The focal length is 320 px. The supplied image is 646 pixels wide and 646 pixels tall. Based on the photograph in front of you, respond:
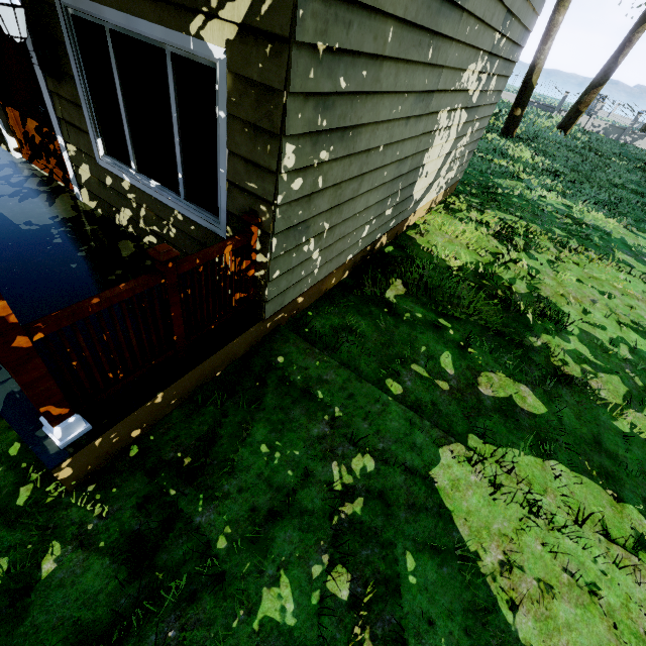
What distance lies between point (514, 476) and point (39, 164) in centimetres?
710

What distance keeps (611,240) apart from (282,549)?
11.0 meters

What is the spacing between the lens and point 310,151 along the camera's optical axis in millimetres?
2551

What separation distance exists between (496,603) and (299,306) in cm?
320

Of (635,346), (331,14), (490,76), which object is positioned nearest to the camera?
(331,14)

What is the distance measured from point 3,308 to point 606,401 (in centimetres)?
568

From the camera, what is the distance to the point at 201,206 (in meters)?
3.11

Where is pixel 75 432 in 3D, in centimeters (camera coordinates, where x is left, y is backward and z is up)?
(168, -219, -74)

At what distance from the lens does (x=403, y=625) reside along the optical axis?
7.02 feet

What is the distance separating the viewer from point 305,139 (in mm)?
2432

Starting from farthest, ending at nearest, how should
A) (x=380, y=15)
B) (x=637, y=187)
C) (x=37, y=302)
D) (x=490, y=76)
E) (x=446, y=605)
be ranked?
(x=637, y=187), (x=490, y=76), (x=37, y=302), (x=380, y=15), (x=446, y=605)

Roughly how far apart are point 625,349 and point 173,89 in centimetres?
680

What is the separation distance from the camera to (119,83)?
9.40ft

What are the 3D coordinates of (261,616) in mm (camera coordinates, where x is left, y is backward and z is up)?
(386, -2039, -1851)

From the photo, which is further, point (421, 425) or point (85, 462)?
point (421, 425)

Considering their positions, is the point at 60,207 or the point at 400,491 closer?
the point at 400,491

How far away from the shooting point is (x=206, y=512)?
2.38 meters

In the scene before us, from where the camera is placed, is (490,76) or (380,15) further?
(490,76)

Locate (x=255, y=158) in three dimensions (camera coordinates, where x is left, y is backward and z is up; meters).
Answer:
(0.50, -2.40, 1.22)

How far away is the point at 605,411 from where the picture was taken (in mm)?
3979

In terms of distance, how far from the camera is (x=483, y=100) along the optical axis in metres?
6.40

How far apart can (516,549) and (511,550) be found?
0.25ft

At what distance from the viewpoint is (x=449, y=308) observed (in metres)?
4.65
